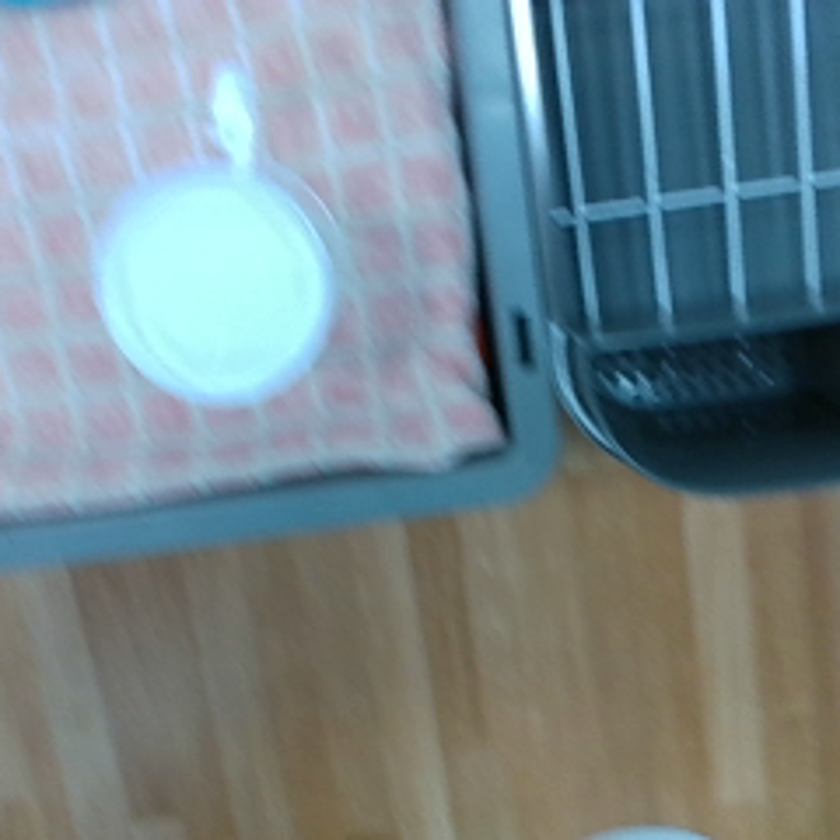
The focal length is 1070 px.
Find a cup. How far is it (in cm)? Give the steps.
Pixel: (215, 281)
Edges: (100, 307), (301, 207)
Span in pixels = sqrt((301 - 100)^2 + (307 - 207)^2) = 225 px
Actual span: about 6.5 cm
Depth = focal length * actual span / span in pixels = 1070 * 6.5 / 225 = 30.9 cm
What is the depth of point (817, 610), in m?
0.527
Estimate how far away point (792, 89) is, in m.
0.434
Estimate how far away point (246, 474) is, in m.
0.386
